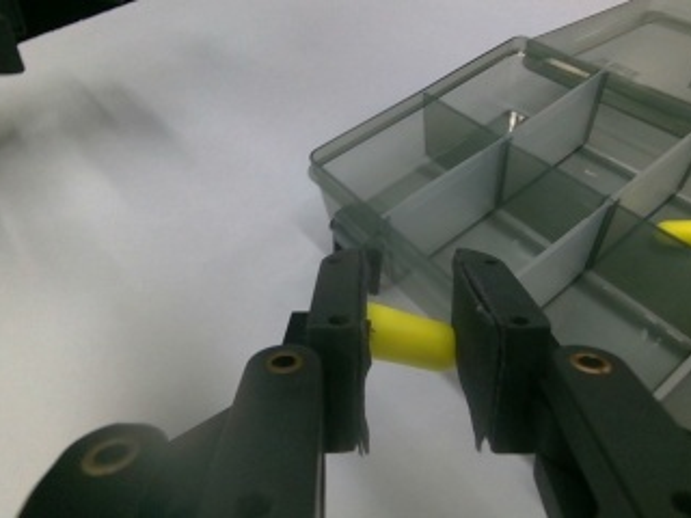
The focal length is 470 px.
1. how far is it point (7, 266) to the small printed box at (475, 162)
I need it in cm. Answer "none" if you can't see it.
none
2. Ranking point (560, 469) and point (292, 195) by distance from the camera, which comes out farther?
It would be point (292, 195).
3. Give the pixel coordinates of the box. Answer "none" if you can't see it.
(601, 162)
